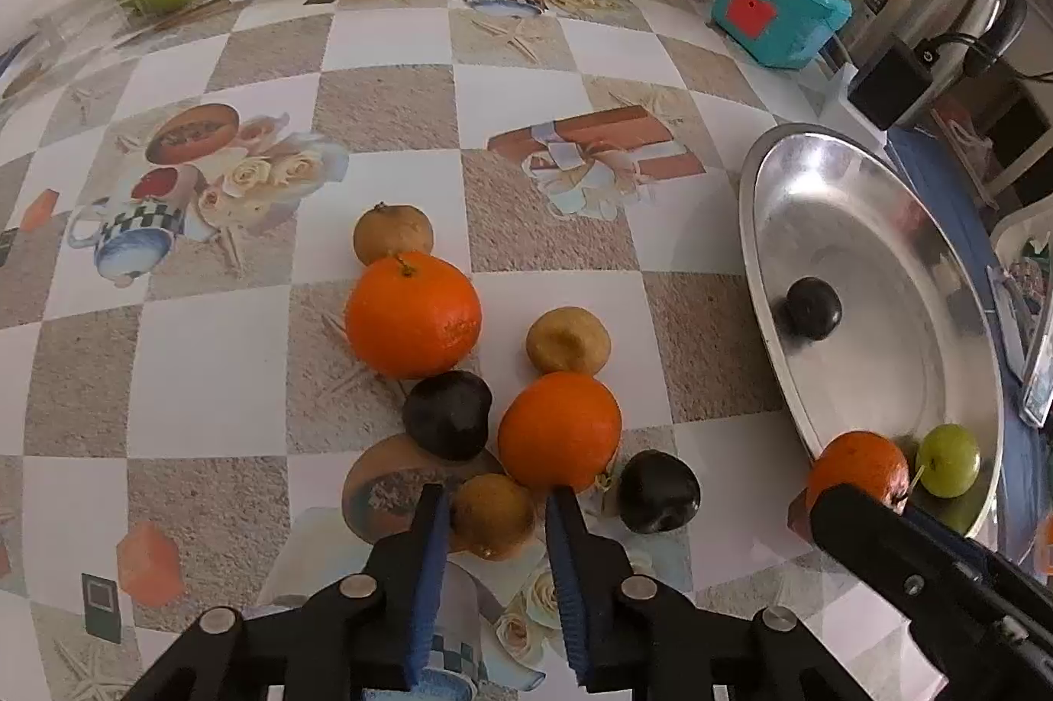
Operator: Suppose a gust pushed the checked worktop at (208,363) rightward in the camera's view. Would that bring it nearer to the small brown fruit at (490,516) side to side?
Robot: yes
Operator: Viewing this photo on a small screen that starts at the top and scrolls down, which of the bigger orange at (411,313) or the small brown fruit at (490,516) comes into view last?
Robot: the small brown fruit
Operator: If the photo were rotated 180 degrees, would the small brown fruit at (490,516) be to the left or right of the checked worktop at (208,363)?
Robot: left
